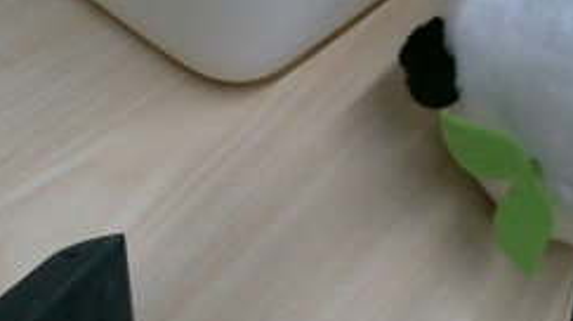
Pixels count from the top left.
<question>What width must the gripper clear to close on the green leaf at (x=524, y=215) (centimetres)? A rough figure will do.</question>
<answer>2cm.</answer>
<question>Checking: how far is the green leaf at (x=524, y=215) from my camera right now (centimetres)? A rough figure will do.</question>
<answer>17cm.</answer>
